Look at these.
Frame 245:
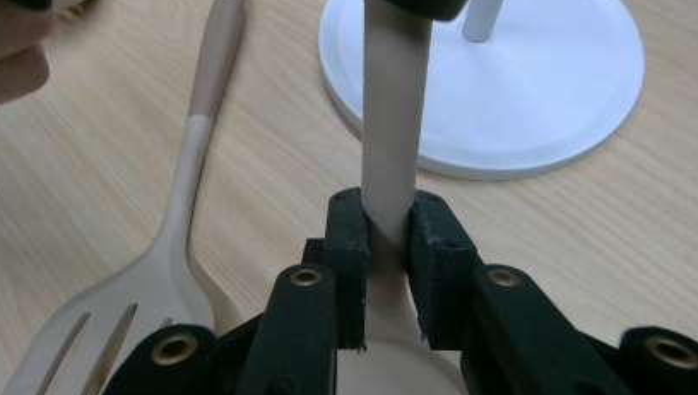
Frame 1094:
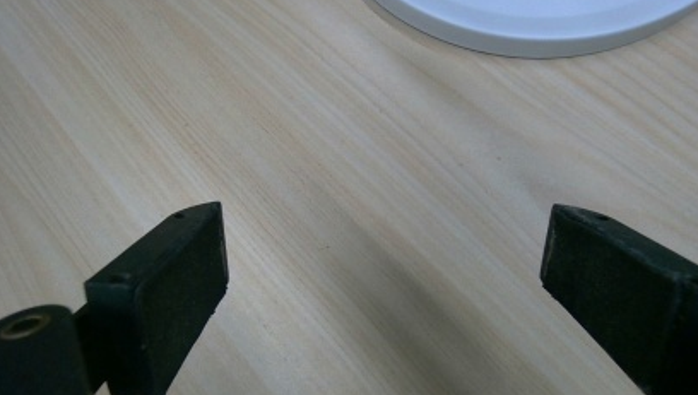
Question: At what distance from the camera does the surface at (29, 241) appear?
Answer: 171 millimetres.

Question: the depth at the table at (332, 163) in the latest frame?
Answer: 165 millimetres.

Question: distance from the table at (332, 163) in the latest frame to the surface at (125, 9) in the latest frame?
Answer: 143 millimetres.

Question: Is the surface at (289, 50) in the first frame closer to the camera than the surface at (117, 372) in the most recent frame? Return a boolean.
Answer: False

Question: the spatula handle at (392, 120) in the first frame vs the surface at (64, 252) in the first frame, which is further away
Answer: The surface at (64, 252) in the first frame.

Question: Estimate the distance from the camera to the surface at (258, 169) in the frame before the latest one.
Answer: 221 millimetres.

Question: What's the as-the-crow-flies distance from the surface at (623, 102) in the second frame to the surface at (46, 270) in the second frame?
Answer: 264 millimetres.

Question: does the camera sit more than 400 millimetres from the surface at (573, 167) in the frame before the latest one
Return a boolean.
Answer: False

